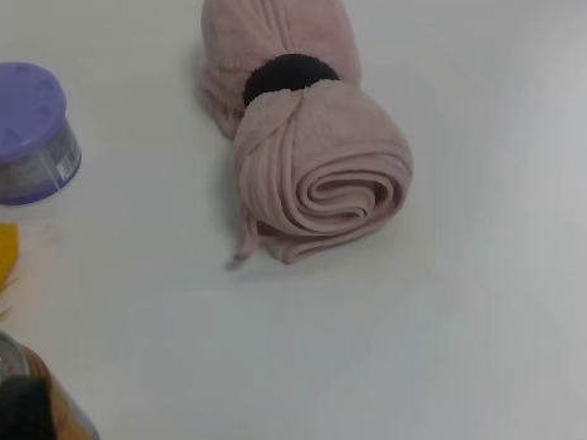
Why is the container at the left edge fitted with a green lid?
Its lid is purple, not green.
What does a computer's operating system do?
It manages the computer's hardware and lets other programs run on it.
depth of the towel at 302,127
41.3 cm
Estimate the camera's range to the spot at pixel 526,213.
46.1 cm
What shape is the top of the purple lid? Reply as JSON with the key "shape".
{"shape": "round"}
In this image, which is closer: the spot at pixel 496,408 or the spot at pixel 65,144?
the spot at pixel 496,408
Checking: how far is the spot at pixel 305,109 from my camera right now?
41.9 cm
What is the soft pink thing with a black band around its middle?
It is a rolled-up towel.
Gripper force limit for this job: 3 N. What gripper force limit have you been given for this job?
The gripper force limit for this job is 3 N.
